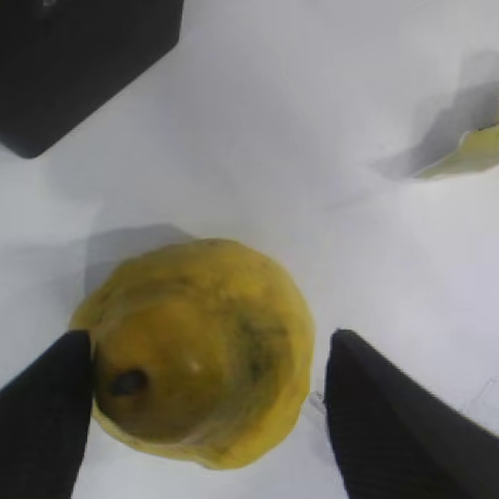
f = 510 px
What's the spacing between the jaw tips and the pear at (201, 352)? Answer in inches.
0.6
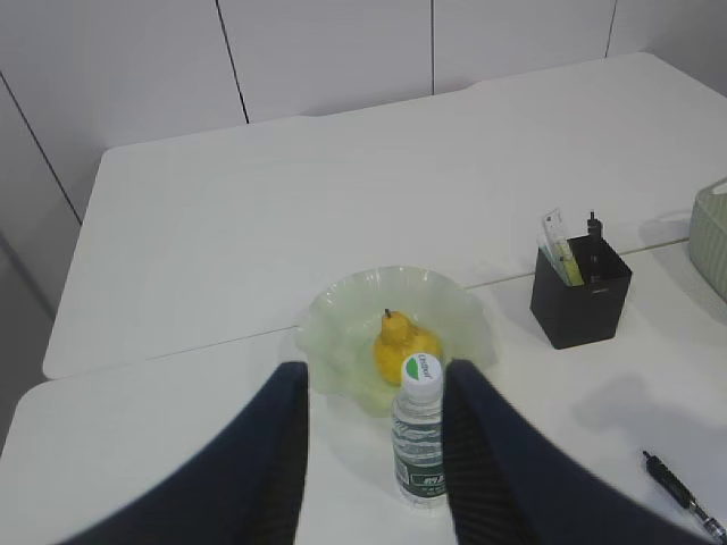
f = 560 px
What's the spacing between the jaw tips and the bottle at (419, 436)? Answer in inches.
13.9
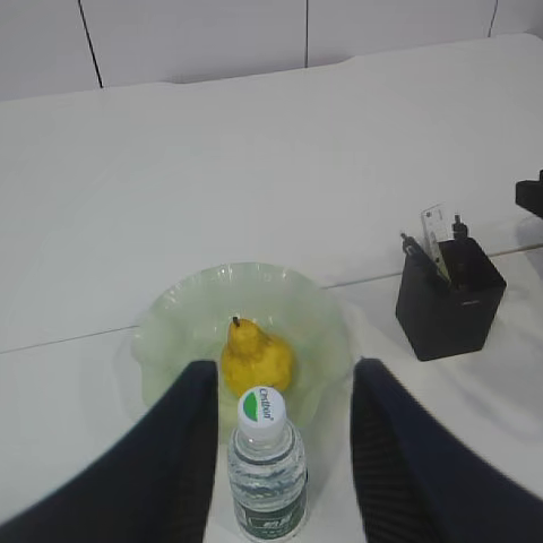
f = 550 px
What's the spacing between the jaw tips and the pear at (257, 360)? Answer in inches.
16.2
